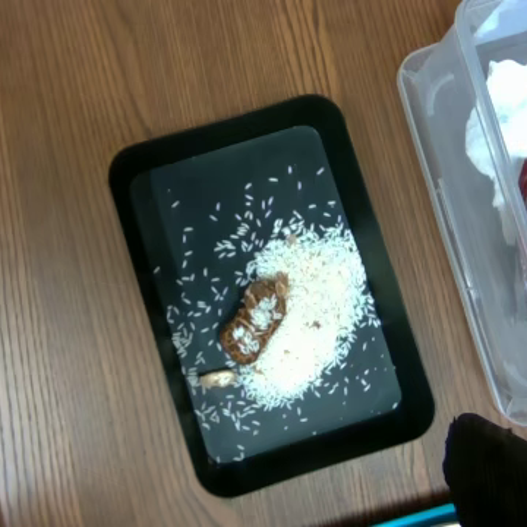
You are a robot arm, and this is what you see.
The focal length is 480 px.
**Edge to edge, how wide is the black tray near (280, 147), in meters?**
Best guess: 0.198 meters.

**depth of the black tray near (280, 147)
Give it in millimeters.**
Estimated at 399 millimeters.

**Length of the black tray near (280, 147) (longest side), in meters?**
My estimate is 0.287 meters.

